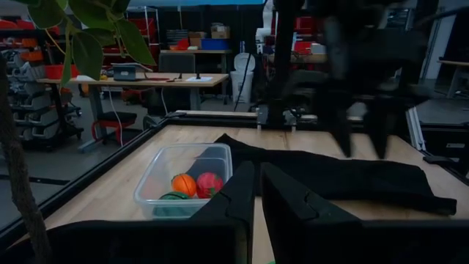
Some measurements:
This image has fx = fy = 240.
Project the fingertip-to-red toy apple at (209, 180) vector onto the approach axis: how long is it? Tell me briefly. 10.1 in from the fingertips.
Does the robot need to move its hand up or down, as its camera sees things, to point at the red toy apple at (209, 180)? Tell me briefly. Nudge it down.
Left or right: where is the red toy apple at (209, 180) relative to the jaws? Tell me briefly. My answer: left.
